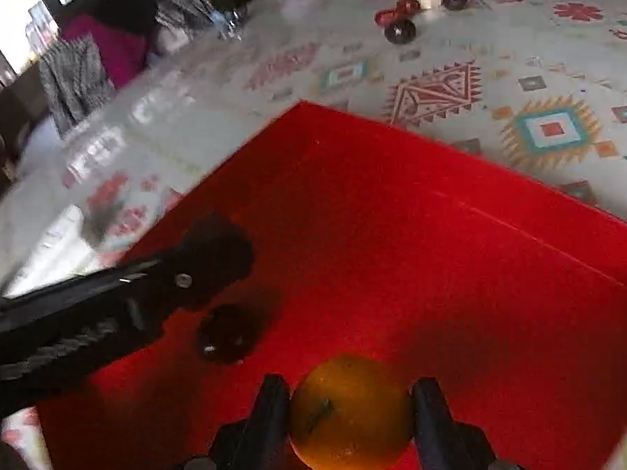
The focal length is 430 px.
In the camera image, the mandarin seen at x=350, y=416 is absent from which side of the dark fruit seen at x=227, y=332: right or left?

left

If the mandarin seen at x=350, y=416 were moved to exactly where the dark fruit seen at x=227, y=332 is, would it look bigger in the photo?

no

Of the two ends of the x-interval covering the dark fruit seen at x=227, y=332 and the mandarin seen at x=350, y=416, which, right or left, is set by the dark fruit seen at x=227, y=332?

left

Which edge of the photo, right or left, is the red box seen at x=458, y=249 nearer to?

right

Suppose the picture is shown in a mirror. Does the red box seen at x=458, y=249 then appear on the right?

no

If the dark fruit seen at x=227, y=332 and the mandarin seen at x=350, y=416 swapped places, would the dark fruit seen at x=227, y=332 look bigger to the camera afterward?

yes

